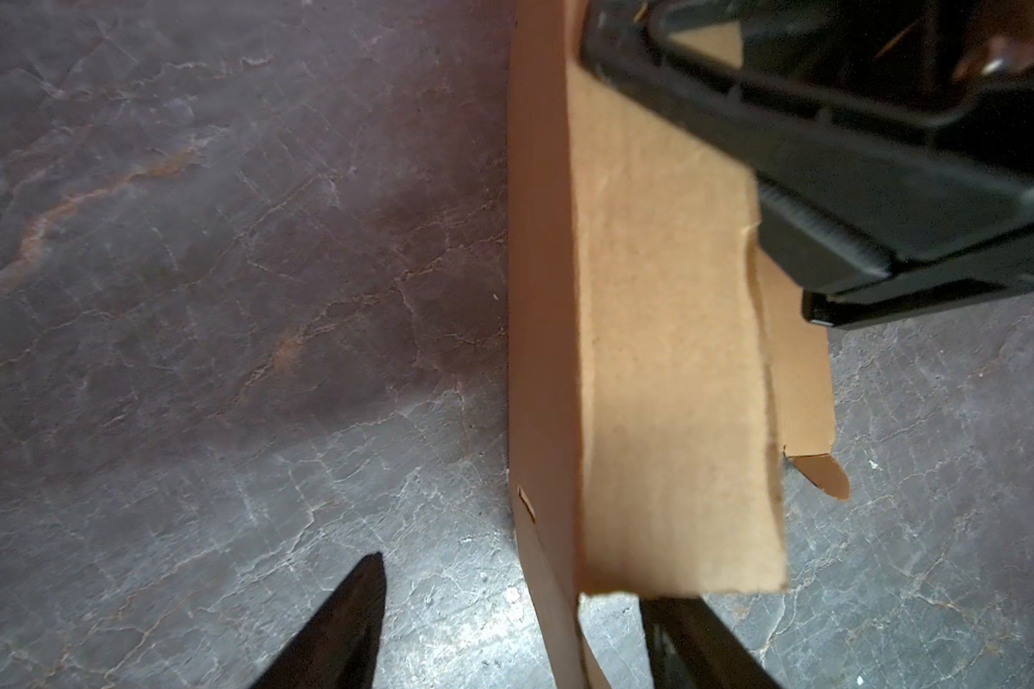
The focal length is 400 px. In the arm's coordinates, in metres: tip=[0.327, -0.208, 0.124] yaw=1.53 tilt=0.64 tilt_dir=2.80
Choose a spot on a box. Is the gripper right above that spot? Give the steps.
Box: at (670, 378)
Going straight down, the gripper lands at: (458, 486)
Error right in the image ≈ 0.024 m
Error up in the image ≈ 0.042 m
Image right, in the arm's axes = (cos(yaw), sin(yaw)) = (cos(1.53), sin(1.53)) = (0.041, 0.999)
Image up, in the arm's axes = (-sin(yaw), cos(yaw)) = (-0.999, 0.041)
Move = error right × image right + error up × image up = 0.024 × (0.041, 0.999) + 0.042 × (-0.999, 0.041) = (-0.041, 0.026) m
Goal = tip + move = (0.327, -0.208) + (-0.041, 0.026) = (0.286, -0.182) m
Length of the move = √((-0.041)² + 0.026²) = 0.049 m
Lined up (within 0.02 m)? 0.049 ≥ 0.02, so no
